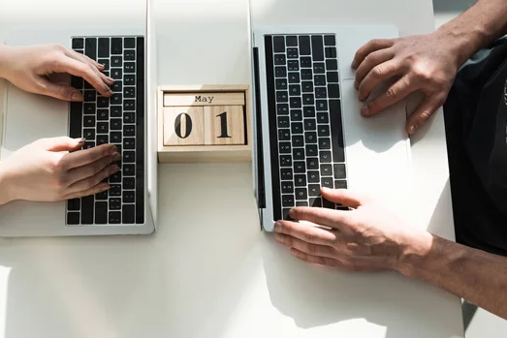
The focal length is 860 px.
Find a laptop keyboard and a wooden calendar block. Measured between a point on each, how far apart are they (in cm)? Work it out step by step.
Laptop keyboard: pixel (112, 130), depth: about 121.4 cm
Wooden calendar block: pixel (224, 125), depth: about 122.4 cm
Offset in the image plane: about 15.8 cm
Depth offset = 122.4 - 121.4 = 1.0 cm
Distance = sqrt(offset in the image plane^2 + depth offset^2) = sqrt(15.8^2 + 1.0^2) = 15.8 cm
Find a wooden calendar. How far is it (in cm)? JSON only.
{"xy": [204, 124], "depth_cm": 122.2}
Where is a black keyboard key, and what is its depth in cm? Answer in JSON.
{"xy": [336, 131], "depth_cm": 122.3}
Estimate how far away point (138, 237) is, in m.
1.205
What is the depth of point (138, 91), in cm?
122.8
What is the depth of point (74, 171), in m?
1.176
